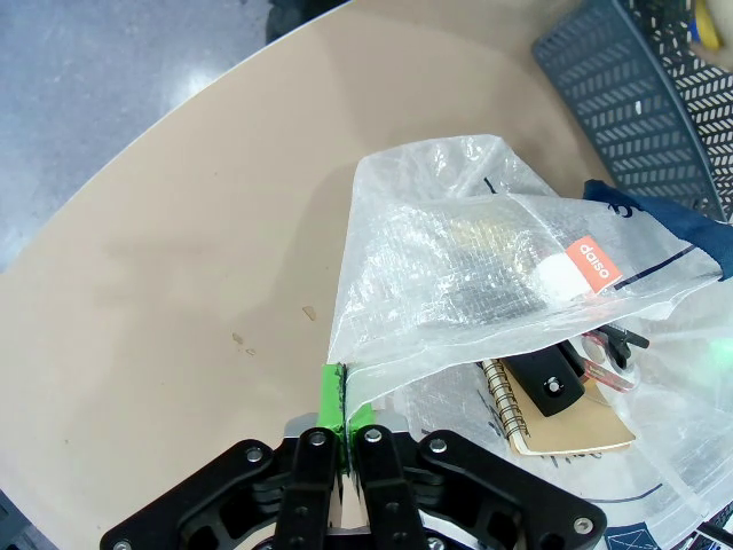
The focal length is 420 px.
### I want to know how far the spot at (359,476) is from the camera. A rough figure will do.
91 millimeters

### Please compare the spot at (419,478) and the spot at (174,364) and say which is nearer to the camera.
The spot at (419,478)

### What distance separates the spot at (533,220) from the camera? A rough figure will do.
213 millimeters

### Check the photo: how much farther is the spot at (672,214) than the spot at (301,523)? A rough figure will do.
156 millimeters

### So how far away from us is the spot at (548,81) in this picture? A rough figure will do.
350 millimeters

